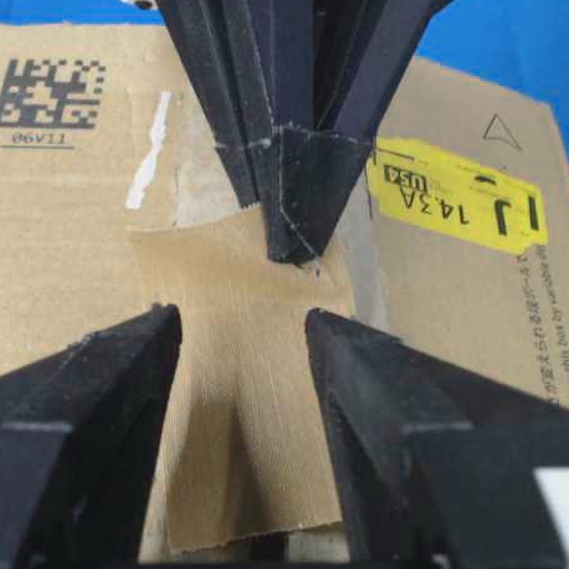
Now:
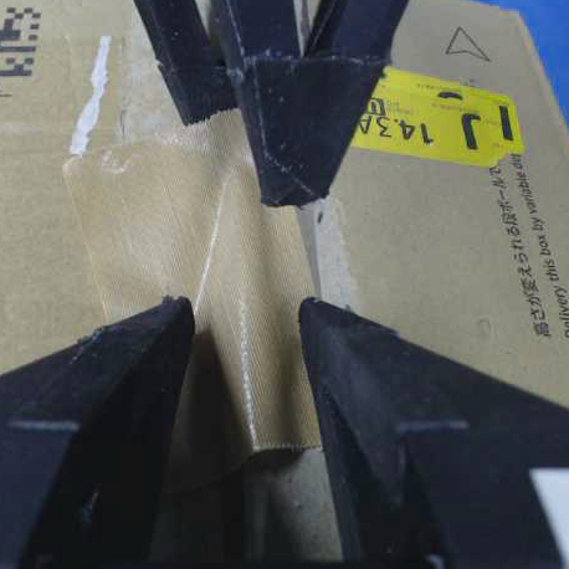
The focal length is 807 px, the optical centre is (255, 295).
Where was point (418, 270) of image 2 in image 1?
[445, 350]
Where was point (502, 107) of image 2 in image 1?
[530, 197]
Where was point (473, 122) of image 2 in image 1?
[505, 208]
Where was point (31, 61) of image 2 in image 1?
[95, 114]
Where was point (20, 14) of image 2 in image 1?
[87, 67]
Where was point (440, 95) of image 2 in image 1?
[477, 178]
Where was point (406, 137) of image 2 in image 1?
[445, 216]
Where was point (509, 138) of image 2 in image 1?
[536, 228]
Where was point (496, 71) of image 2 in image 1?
[528, 159]
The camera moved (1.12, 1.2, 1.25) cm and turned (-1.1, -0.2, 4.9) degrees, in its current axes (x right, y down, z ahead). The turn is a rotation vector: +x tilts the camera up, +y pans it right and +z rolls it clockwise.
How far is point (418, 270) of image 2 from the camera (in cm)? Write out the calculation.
In image 1: (445, 350)
Lens distortion: small
With the camera's turn undone = (445, 350) rotated by (1.1, 0.2, -4.9) degrees = (451, 318)
Disparity in y = 318 − 270 = 48 px
Pixels from centre = 318 − 295 = 23 px
Depth = (focal length × move down − pixels from centre × move ahead) ÷ disparity = (807 × 1.2 − 23 × 1.25) ÷ 48 = (968.4 − 28.75) ÷ 48 = 939.65 ÷ 48 = 19.6 cm
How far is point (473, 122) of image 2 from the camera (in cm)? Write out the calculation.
In image 1: (505, 208)
Lens distortion: small
With the camera's turn undone = (505, 208) rotated by (1.1, 0.2, -4.9) degrees = (500, 171)
Disparity in y = 171 − 122 = 49 px
Pixels from centre = 171 − 295 = -124 px
Depth = (focal length × move down − pixels from centre × move ahead) ÷ disparity = (807 × 1.2 − (-124) × 1.25) ÷ 49 = (968.4 − (-155)) ÷ 49 = 1123.4 ÷ 49 = 22.9 cm
